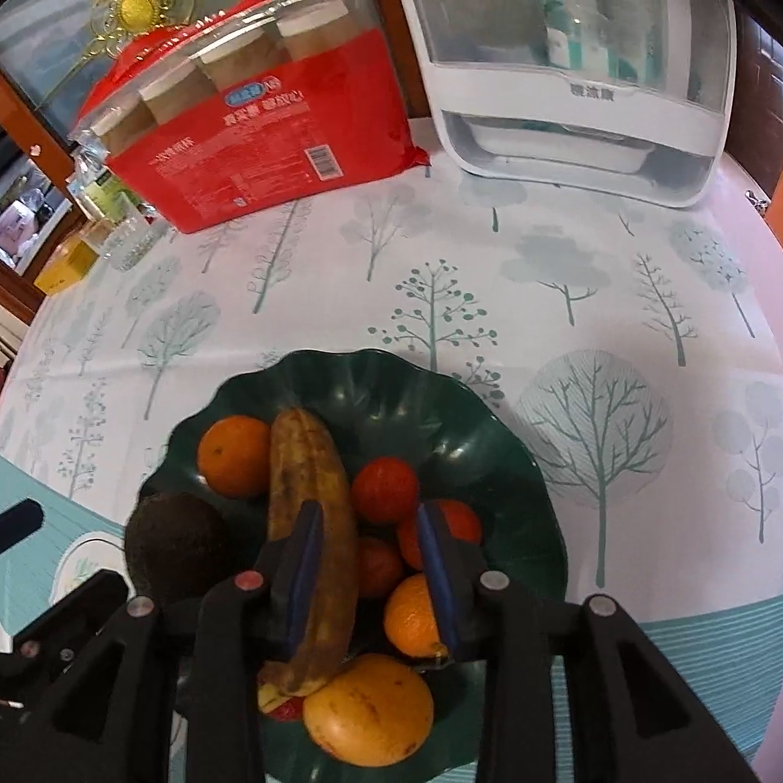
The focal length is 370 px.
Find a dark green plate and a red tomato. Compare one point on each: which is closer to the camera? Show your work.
Dark green plate: at (383, 406), depth ≈ 18.6 cm
Red tomato: at (386, 485), depth ≈ 15.4 cm
Depths: 15.4 < 18.6
Answer: red tomato
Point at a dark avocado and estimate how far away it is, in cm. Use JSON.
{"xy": [179, 553], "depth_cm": 14.9}
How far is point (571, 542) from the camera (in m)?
0.151
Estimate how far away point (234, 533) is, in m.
0.192
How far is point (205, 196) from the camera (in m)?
0.302
